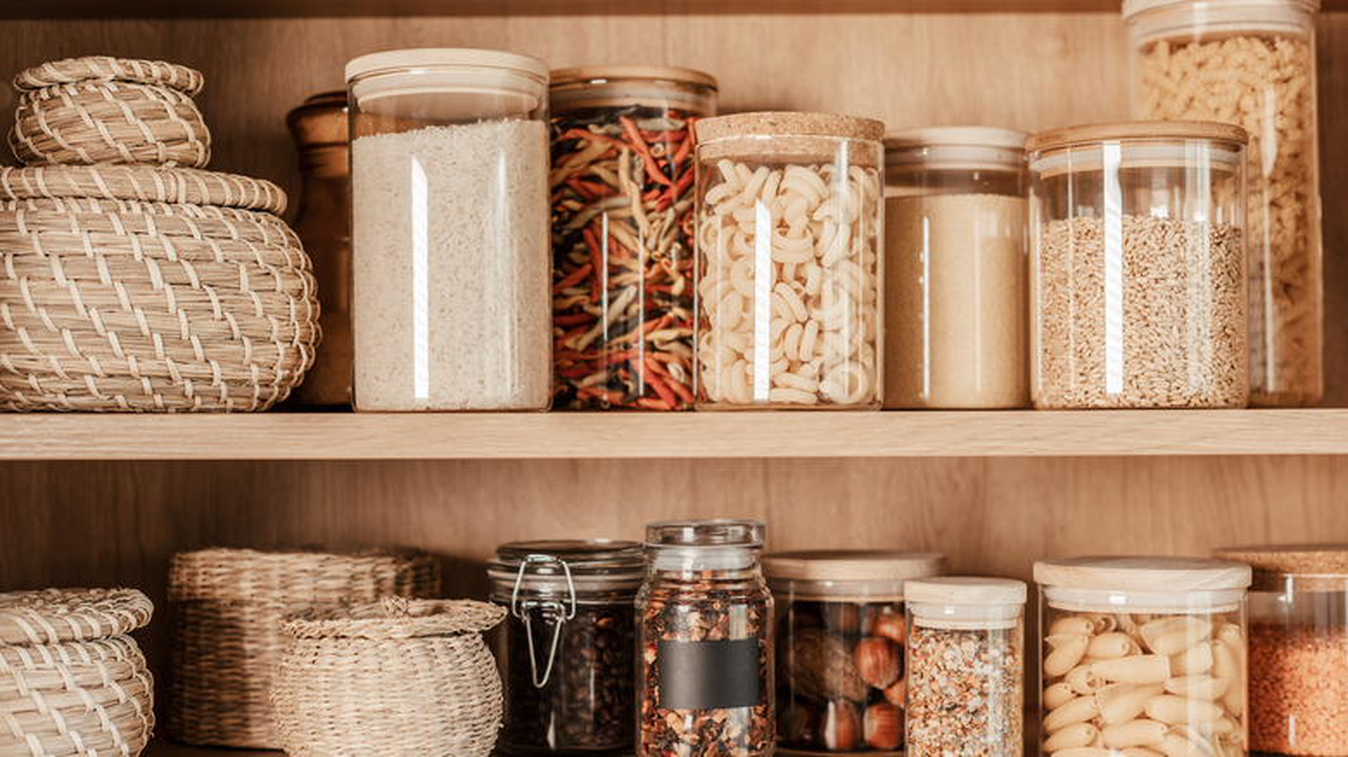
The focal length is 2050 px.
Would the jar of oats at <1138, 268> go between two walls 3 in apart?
no
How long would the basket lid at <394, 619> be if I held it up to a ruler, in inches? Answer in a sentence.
That's around 4.5 in.
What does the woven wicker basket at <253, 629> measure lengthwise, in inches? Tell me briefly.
About 6.4 in, I think.
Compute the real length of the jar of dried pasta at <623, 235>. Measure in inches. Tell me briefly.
7.1 in or so.
